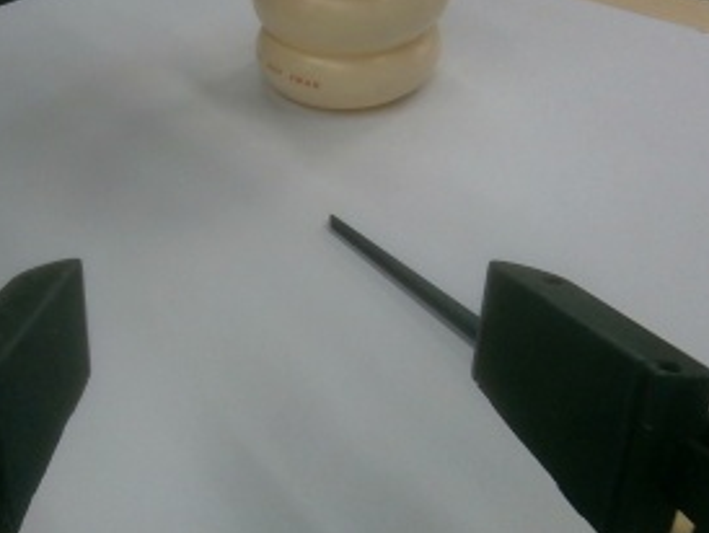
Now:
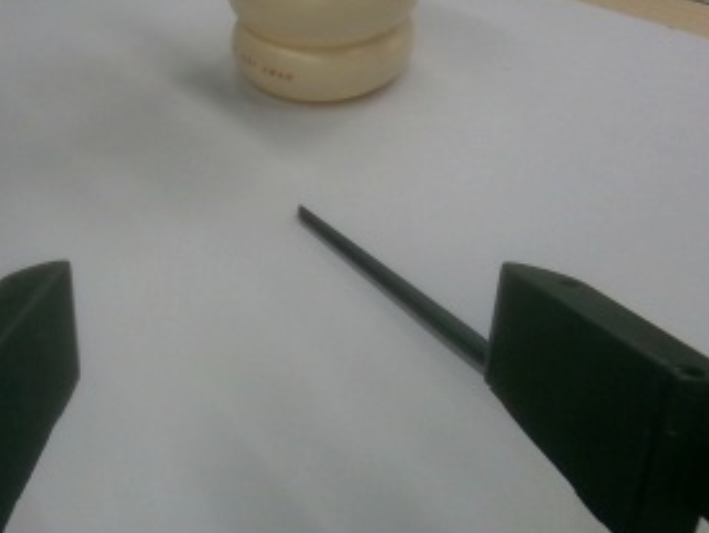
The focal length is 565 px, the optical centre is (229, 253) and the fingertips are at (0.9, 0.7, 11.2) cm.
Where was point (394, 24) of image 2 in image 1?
[421, 31]
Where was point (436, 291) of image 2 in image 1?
[460, 294]
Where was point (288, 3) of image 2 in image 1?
[314, 11]
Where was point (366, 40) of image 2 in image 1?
[392, 47]
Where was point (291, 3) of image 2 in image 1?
[317, 11]
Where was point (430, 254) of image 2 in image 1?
[458, 261]
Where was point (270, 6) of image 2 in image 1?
[295, 13]
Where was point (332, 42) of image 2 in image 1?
[358, 49]
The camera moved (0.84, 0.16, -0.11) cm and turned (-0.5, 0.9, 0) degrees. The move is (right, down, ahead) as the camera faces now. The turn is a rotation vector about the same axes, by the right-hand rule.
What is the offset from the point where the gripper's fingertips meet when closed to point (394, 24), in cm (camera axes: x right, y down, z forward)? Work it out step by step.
Same point in image 1: (421, 31)
Lens distortion: small
Without the rotation = (421, 31) rotated by (0.5, -0.9, 0) degrees = (412, 26)
Shift in x = 412 - 394 = 18 px
Pixels from centre = 412 - 229 = 183 px
Depth = (focal length * move right - pixels from centre * move ahead) / shift = (565 * 0.84 - 183 * (-0.11)) / 18 = (474.6 - (-20.13)) / 18 = 494.73 / 18 = 27.5 cm
Right of the camera = (x - centre x) * depth / focal length = (394 - 229) * 27.5 / 565 = 8.0 cm
Down from the camera = (y - centre y) * depth / focal length = (24 - 253) * 27.5 / 565 = -11.1 cm
From the fingertips = (right, down, depth) - fingertips = (8.0, -11.1, 27.5) - (0.9, 0.7, 11.2) = (7.1, -11.8, 16.3) cm
Between the fingers? no
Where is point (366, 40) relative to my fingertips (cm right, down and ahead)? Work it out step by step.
Same point in image 1: (392, 47)
Lens distortion: small
Without the rotation = (392, 47) rotated by (0.5, -0.9, 0) degrees = (383, 42)
Shift in x = 383 - 366 = 17 px
Pixels from centre = 383 - 229 = 154 px
Depth = (focal length * move right - pixels from centre * move ahead) / shift = (565 * 0.84 - 154 * (-0.11)) / 17 = (474.6 - (-16.94)) / 17 = 491.54 / 17 = 28.9 cm
Right of the camera = (x - centre x) * depth / focal length = (366 - 229) * 28.9 / 565 = 7.0 cm
Down from the camera = (y - centre y) * depth / focal length = (40 - 253) * 28.9 / 565 = -10.9 cm
From the fingertips = (right, down, depth) - fingertips = (7.0, -10.9, 28.9) - (0.9, 0.7, 11.2) = (6.1, -11.6, 17.7) cm
Between the fingers? no
